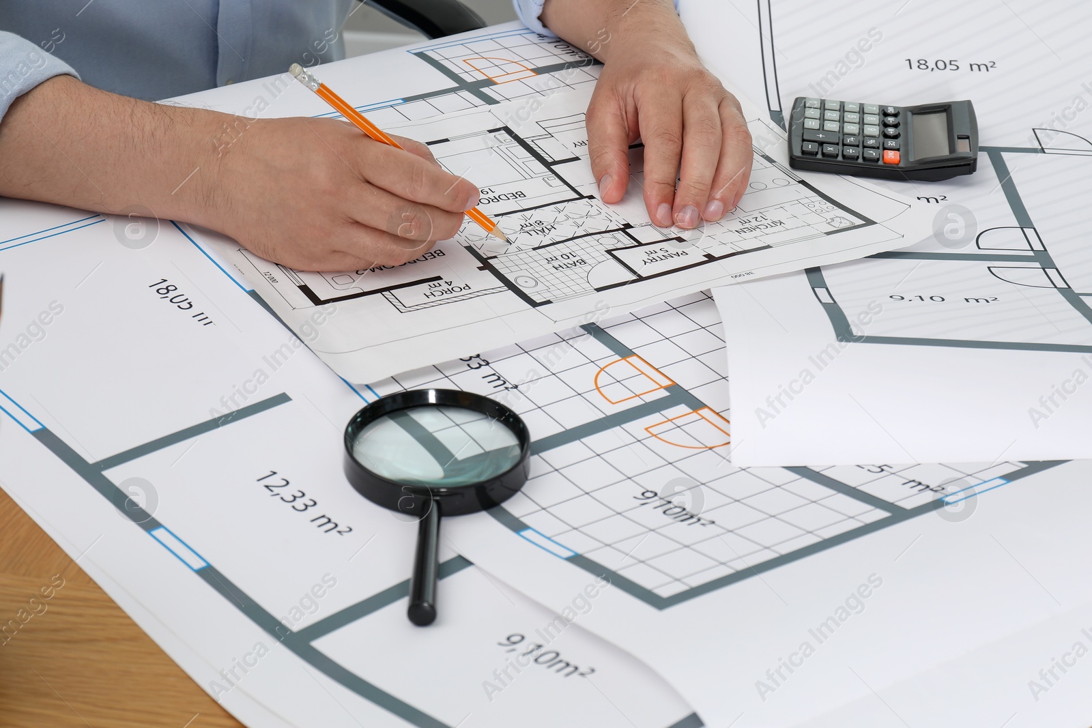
Q: Compute the depth of the white paper sheet located at (542, 215) in camera coordinates.
[a] 2.404 m
[b] 0.809 m
[c] 1.163 m
[d] 1.672 m
A: b
Q: how far apart the white paper sheet located at (542, 215) and the black calculator located at (882, 140)
[a] 0.244 m
[b] 0.493 m
[c] 0.121 m
A: a
Q: The white paper sheet located at (542, 215) length?
[a] 2.871 m
[b] 0.809 m
[c] 0.430 m
[d] 1.524 m
A: c
Q: Length of the black calculator (longest side)?
[a] 0.124 m
[b] 0.031 m
[c] 0.062 m
A: a
Q: For this image, determine the depth of the black calculator.
[a] 0.883 m
[b] 2.184 m
[c] 1.389 m
[d] 3.435 m
A: a
